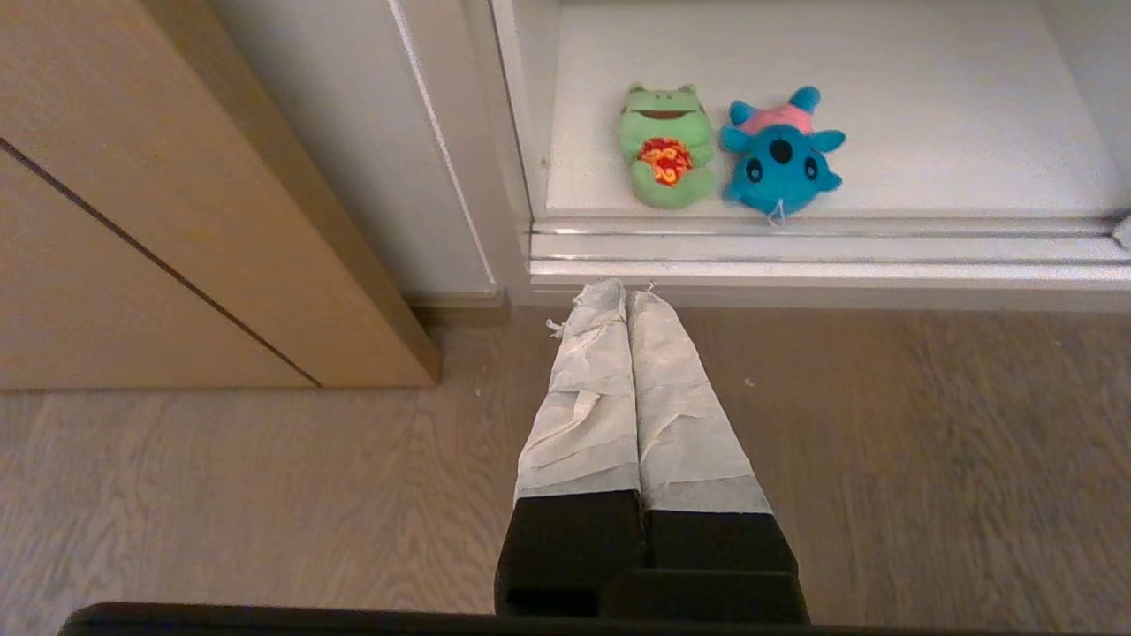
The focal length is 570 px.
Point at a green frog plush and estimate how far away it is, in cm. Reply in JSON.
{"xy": [665, 124], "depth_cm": 75.1}
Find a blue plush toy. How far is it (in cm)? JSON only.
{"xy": [779, 179], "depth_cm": 70.7}
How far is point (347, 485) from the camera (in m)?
0.737
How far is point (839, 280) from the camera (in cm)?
75.9
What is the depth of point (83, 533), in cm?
73.0
